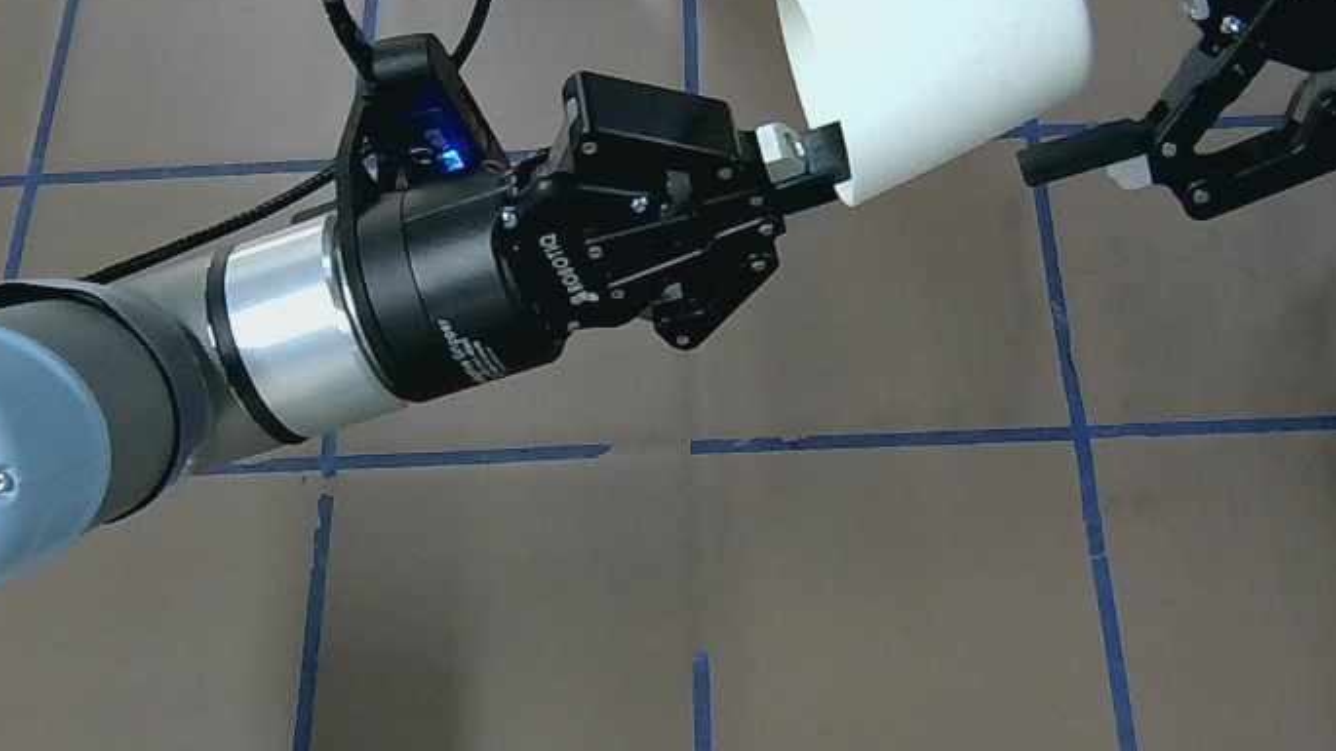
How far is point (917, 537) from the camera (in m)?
0.849
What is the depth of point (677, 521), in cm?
86.3
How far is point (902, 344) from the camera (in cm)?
90.6
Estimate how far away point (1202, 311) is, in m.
0.904
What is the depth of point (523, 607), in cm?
84.3
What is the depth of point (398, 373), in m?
0.480
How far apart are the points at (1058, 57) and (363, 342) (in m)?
0.243
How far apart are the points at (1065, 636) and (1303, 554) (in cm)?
15.7
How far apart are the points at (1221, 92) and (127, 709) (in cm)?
69.9
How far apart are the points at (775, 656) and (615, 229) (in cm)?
42.5
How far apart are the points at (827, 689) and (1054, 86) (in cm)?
46.5
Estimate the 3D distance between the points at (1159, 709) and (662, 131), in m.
0.527
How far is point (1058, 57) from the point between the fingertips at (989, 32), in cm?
2.6
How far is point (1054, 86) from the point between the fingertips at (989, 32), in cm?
2.9
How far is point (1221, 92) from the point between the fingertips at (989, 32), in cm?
7.2
